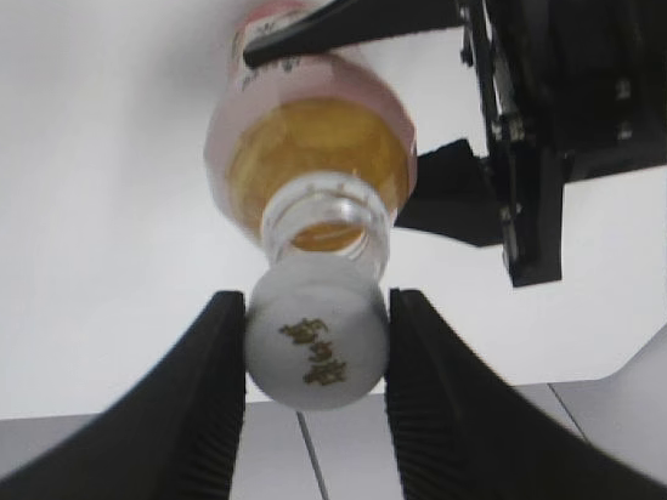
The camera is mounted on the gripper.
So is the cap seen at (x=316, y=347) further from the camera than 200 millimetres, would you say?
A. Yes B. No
B.

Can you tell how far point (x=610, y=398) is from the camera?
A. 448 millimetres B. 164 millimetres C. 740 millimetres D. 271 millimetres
C.

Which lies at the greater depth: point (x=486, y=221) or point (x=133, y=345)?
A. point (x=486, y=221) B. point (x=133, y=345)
B.

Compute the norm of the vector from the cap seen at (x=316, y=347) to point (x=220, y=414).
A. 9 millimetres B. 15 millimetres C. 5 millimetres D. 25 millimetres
D.

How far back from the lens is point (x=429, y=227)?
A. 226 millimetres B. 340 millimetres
A.

